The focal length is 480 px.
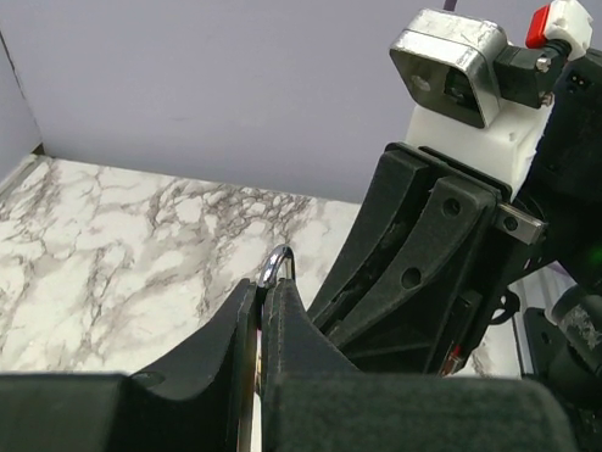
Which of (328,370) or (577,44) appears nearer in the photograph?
(328,370)

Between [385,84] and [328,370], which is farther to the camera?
[385,84]

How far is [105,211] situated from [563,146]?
594 millimetres

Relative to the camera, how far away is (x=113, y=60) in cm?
68.1

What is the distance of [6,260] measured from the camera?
0.59 meters

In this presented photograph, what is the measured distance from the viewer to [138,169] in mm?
806

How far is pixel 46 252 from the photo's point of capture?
605 millimetres

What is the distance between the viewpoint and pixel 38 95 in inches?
29.39

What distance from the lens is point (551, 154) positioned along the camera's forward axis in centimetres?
24.2

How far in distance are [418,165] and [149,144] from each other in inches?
25.32

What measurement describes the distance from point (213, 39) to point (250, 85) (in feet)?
0.25

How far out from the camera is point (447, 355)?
22.2 centimetres

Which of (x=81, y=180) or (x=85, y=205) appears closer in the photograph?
(x=85, y=205)

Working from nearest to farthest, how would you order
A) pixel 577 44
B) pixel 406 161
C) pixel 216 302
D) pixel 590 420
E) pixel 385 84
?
pixel 577 44, pixel 406 161, pixel 590 420, pixel 216 302, pixel 385 84

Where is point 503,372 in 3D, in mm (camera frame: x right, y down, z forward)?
(215, 155, 508)

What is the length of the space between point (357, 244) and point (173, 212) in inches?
19.86

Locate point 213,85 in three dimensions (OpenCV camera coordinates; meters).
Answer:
(-0.124, -0.200, 0.679)

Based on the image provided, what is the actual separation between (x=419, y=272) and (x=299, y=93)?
1.666 ft

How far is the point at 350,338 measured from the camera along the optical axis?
0.649 ft

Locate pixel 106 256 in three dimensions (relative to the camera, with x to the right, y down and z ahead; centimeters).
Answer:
(-24.9, 3.9, 60.4)

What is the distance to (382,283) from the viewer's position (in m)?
0.20

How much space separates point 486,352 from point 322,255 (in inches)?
8.90

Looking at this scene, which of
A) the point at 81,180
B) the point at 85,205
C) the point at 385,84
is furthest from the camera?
the point at 81,180
